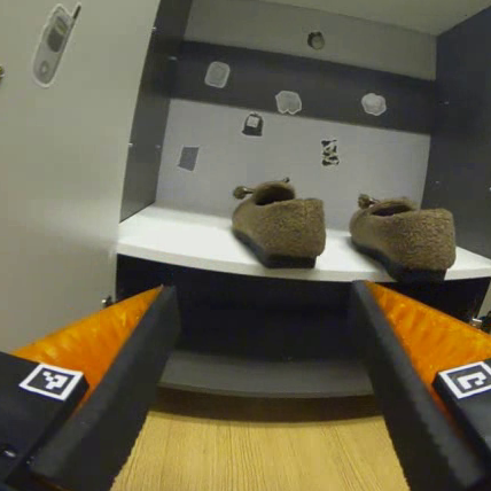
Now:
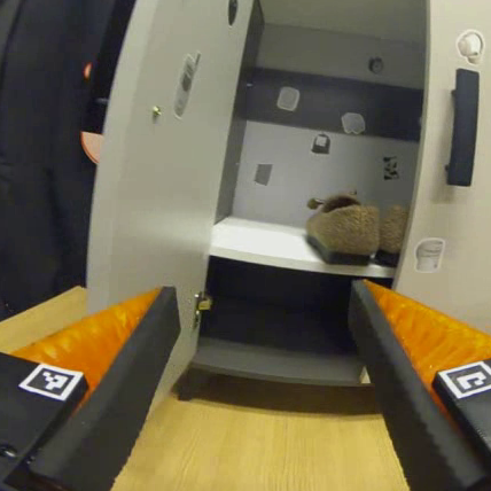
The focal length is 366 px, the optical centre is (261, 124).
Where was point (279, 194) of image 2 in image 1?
[205, 181]
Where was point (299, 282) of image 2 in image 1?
[235, 286]
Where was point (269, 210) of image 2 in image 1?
[194, 199]
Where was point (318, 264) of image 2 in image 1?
[254, 267]
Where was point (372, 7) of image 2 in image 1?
out of view
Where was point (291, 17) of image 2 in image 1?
out of view
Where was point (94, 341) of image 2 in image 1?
on the gripper
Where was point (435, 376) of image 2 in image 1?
on the gripper
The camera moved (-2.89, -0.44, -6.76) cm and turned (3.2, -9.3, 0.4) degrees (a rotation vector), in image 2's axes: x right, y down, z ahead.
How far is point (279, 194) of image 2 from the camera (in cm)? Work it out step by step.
Same point in image 1: (205, 181)
Lens distortion: too large to triangulate
Estimated depth ≈ 73.2 cm
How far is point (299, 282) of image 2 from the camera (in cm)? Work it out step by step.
Same point in image 1: (235, 286)
Lens distortion: too large to triangulate
Estimated depth ≈ 67.3 cm
